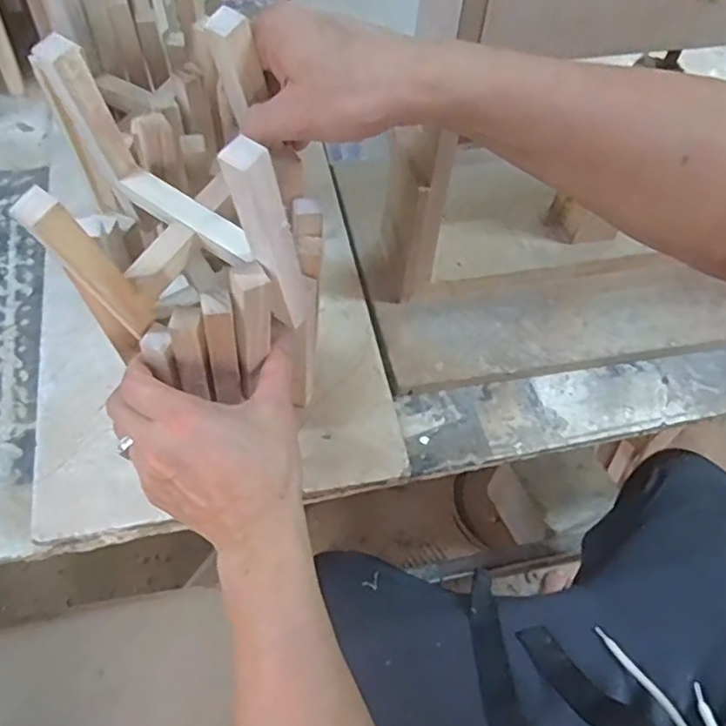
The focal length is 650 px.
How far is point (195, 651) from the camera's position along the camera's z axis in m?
0.646

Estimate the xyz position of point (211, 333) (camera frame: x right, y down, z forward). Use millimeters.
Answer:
(-94, -18, 401)

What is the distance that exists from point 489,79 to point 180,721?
0.620 metres

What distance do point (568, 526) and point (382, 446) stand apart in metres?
0.609

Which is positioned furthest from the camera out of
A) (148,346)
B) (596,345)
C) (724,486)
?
(724,486)

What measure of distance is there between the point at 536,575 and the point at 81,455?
2.830 feet

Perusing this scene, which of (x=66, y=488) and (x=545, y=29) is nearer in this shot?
(x=545, y=29)

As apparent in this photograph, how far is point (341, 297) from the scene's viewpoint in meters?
0.635

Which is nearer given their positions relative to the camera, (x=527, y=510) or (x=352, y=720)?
(x=352, y=720)

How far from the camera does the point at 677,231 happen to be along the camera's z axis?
351 mm

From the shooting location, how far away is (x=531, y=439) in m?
0.576

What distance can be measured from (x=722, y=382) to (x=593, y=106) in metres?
0.393

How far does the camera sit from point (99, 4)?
53.3 cm

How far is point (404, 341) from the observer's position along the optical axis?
23.91 inches

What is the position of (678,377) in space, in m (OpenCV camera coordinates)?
(0.303, 0.014, 0.623)

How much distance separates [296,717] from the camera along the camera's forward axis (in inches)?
13.19

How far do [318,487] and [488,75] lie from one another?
333mm

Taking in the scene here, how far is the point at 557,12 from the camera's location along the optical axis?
16.44 inches

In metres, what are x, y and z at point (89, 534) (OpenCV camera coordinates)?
(-0.211, 0.132, 0.501)

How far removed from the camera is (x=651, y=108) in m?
0.330

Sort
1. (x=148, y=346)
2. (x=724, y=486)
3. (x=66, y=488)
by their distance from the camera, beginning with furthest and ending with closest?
(x=724, y=486), (x=66, y=488), (x=148, y=346)

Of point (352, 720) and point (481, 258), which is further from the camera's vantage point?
point (481, 258)

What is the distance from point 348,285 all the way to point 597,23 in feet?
1.020
